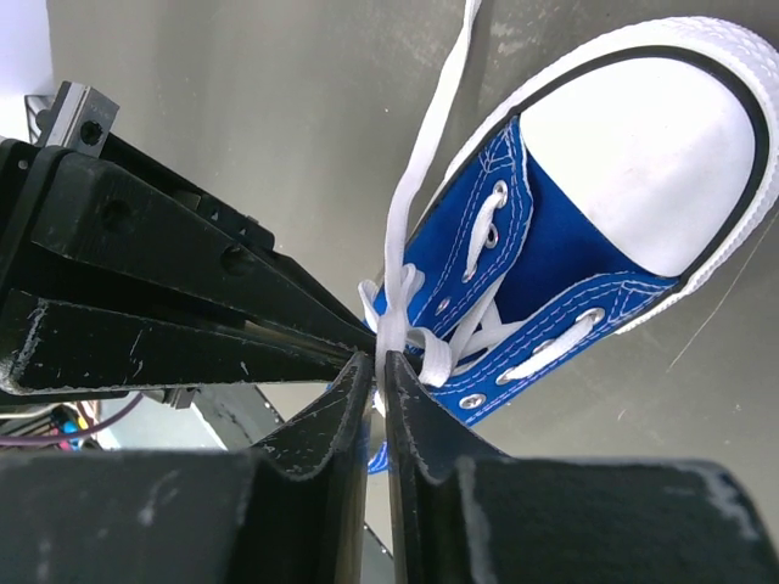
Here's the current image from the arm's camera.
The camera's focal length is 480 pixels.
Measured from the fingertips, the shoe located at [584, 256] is 7 centimeters away.
